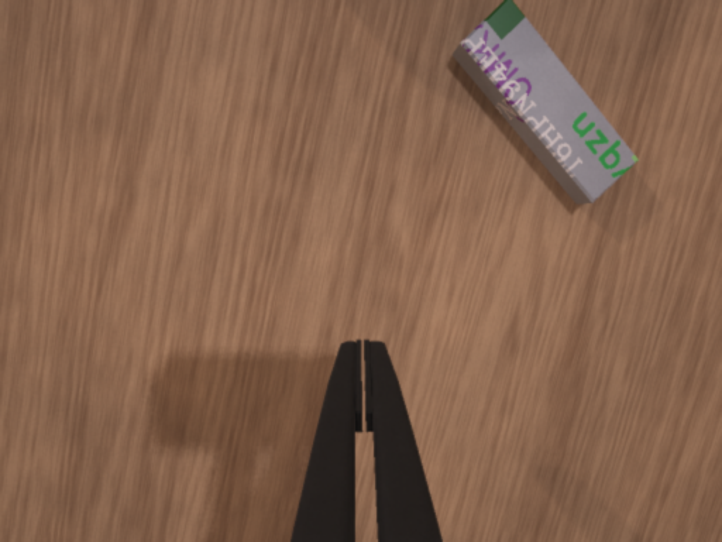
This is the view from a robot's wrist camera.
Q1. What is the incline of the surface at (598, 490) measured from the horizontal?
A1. 0 degrees

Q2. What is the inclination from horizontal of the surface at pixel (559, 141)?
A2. 1 degree

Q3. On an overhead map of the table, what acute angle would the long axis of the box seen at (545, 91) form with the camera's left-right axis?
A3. 47 degrees

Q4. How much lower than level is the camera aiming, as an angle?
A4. 82 degrees

